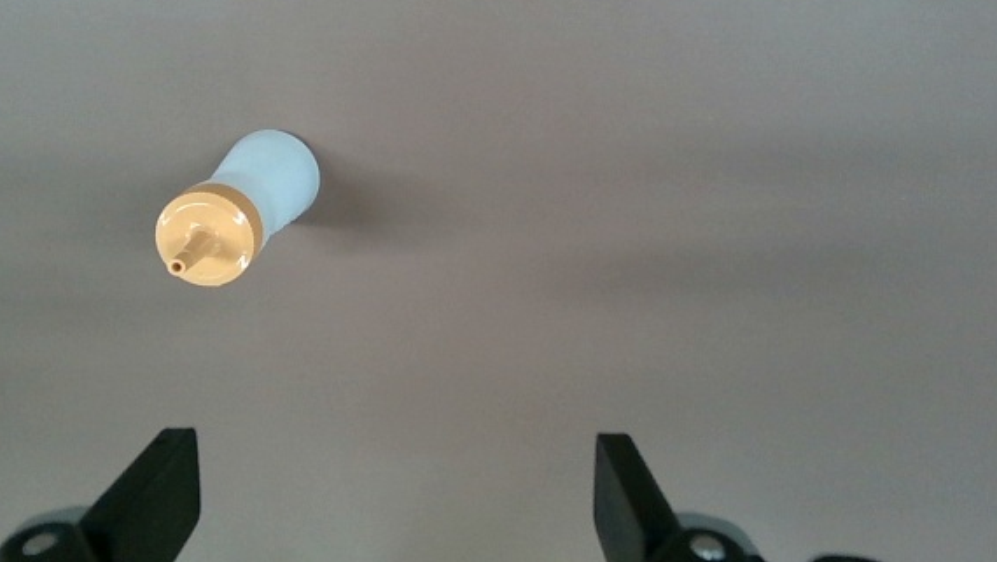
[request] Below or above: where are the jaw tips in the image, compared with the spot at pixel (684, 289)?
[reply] Below.
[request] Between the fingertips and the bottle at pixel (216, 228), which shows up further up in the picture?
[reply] The bottle at pixel (216, 228).
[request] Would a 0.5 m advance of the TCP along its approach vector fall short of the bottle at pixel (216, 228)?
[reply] No.
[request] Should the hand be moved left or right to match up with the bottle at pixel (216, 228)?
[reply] Left.
